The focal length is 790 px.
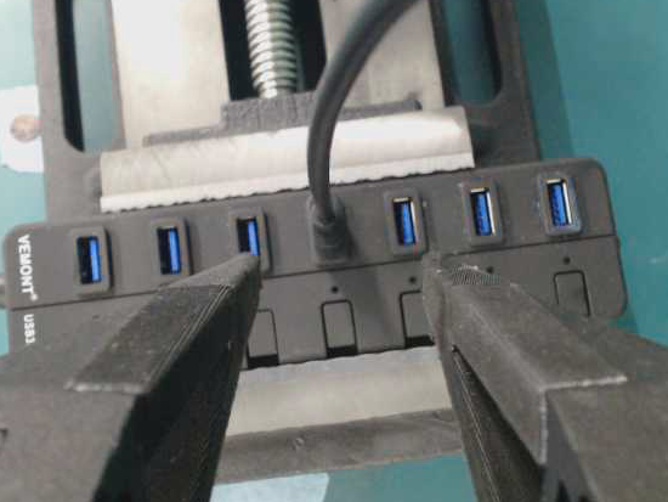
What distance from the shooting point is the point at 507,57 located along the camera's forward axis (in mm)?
266

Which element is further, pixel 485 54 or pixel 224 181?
pixel 485 54

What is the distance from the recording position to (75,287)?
0.673 ft

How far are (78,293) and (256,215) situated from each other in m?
0.050

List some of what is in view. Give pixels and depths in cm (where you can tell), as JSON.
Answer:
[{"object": "USB", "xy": [327, 225]}, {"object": "fixed hub", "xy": [320, 272], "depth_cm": 20.8}]

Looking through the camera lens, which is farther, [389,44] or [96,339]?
[389,44]

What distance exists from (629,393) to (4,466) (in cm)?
6.7

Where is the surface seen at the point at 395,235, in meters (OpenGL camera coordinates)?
(0.016, 0.004, -0.208)

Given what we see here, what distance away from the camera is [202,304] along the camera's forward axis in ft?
0.405

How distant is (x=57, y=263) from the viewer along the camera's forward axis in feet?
0.680

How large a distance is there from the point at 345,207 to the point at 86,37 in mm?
129

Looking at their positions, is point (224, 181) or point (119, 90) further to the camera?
point (119, 90)

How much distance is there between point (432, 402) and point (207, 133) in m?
0.096

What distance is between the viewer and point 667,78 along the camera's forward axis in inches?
10.75

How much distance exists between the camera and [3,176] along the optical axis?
271mm

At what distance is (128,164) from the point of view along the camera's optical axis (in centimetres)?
21.4

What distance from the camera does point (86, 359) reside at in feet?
0.319

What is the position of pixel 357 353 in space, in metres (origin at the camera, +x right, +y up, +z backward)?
(0.006, -0.027, -0.207)
